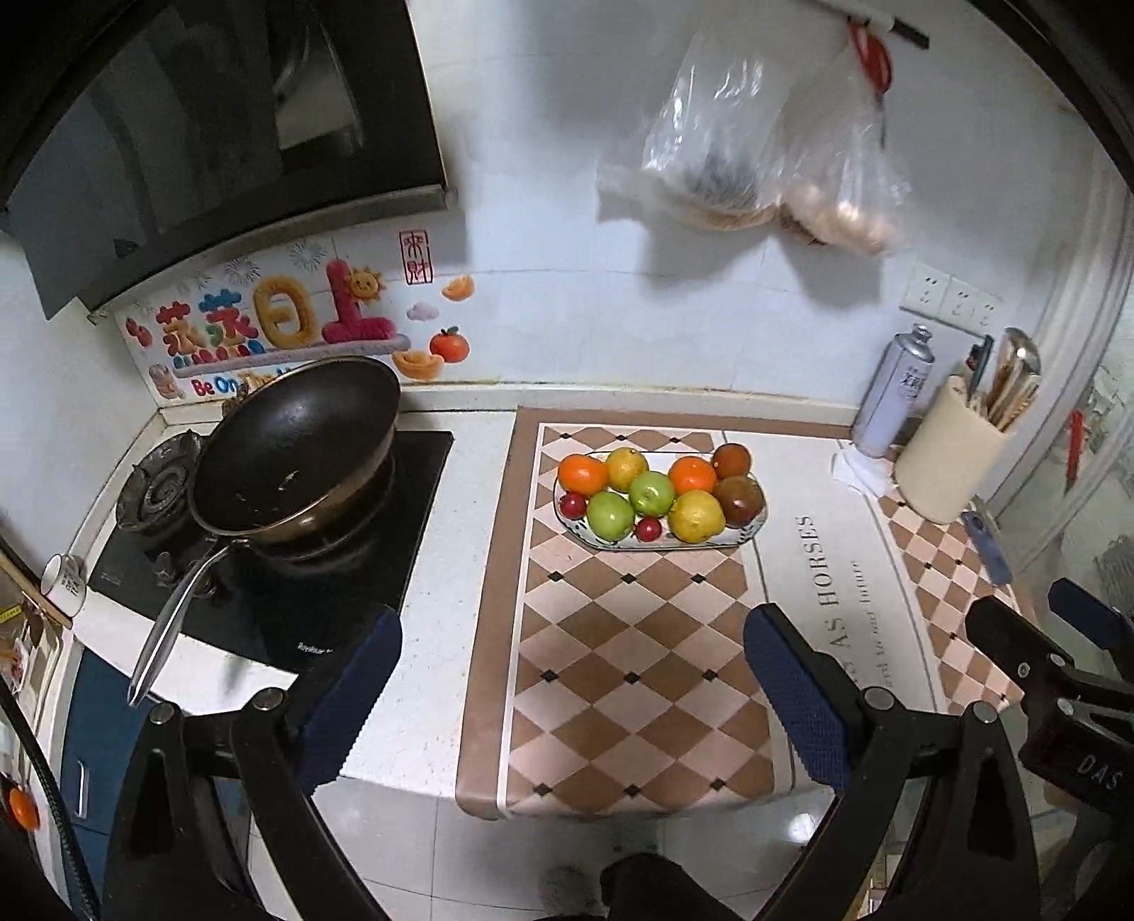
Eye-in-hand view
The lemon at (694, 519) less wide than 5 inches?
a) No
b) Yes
b) Yes
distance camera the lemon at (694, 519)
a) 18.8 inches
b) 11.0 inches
a) 18.8 inches
